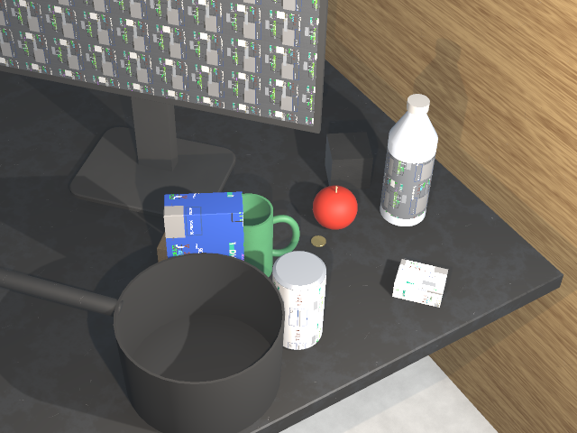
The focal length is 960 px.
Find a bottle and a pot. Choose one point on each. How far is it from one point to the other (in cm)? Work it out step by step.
Bottle: at (409, 165), depth ≈ 131.8 cm
Pot: at (189, 339), depth ≈ 123.4 cm
Offset in the image plane ≈ 37.2 cm
Depth offset = 131.8 − 123.4 = 8.4 cm
Distance = √(offset in the image plane² + depth offset²) = √(37.2² + 8.4²) = 38.1 cm
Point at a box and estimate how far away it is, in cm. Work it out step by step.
Pixel: (420, 282)
Opposite edges: (396, 277), (444, 288)
Apparent span = √((444 − 396)² + (288 − 277)²) = 49 px
True span ≈ 6.4 cm
Depth = focal length × true span / apparent span = 960 × 6.4 / 49 = 125.4 cm
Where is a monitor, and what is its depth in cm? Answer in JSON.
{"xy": [167, 70], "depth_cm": 131.6}
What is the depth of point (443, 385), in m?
2.087
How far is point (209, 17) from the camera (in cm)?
123.7
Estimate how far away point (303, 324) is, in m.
1.191
